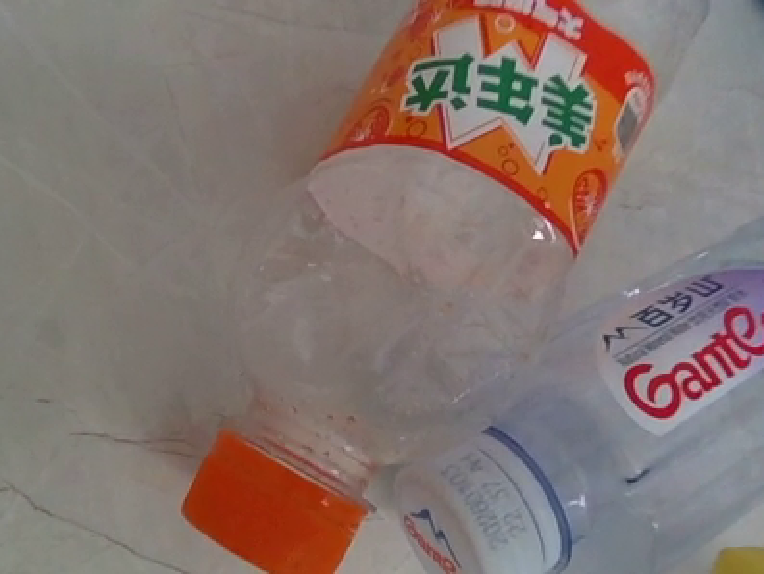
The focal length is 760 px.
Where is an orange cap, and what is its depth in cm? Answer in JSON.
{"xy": [274, 509], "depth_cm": 12.3}
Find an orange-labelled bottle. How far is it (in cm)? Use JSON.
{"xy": [485, 166], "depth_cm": 12.1}
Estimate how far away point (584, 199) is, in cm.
13.0
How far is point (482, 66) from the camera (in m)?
0.126
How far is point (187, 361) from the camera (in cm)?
15.9
